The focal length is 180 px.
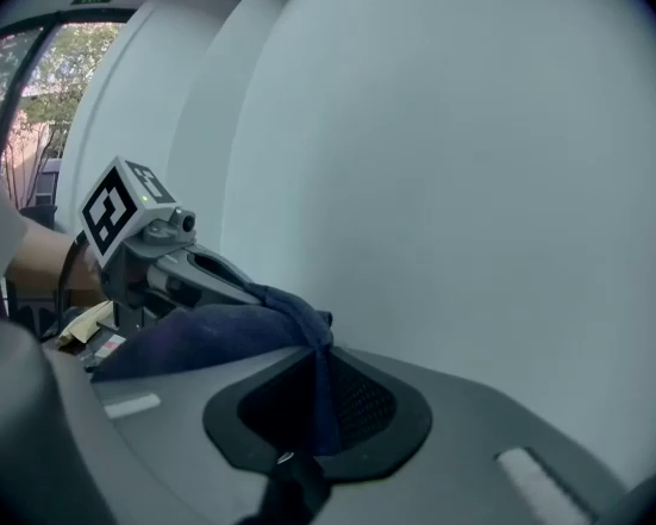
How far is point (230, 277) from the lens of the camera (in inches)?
7.36

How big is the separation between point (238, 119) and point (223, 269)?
61.6 centimetres

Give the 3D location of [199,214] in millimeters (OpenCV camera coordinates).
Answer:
(-407, -152, 486)

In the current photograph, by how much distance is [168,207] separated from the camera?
5.32 inches

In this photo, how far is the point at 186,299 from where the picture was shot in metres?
0.126

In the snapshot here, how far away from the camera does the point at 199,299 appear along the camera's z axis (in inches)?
5.12

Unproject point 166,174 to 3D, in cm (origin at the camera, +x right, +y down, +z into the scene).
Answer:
(-48.6, -26.7, 39.5)

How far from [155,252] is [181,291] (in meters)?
0.040

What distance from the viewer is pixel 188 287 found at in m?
0.126

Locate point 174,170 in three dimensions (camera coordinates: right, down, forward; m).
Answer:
(-0.465, -0.280, 0.407)

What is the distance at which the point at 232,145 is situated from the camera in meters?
0.497

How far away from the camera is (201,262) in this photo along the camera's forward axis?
6.86 inches

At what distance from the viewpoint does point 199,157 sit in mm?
446

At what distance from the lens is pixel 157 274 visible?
0.114 m
